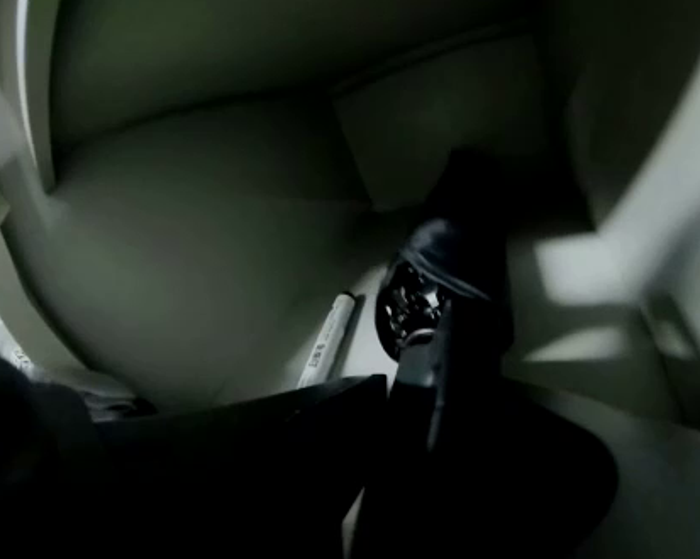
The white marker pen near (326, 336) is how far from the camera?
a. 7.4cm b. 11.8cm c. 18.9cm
c
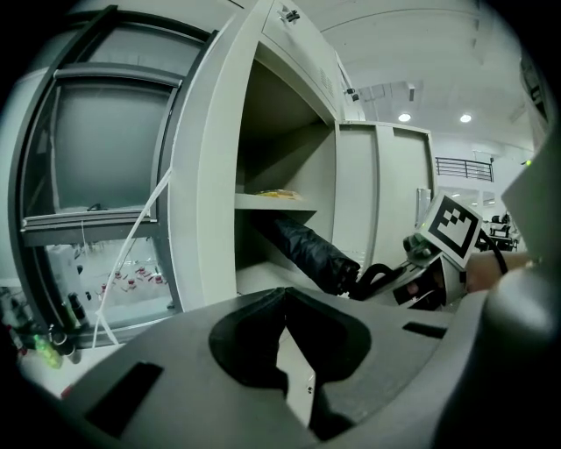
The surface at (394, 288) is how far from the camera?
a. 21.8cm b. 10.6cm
b
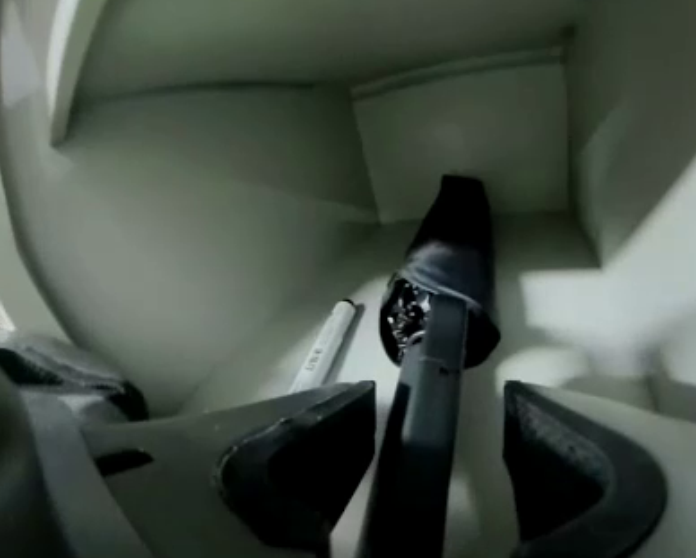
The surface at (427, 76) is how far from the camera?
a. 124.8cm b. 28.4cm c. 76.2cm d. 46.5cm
b
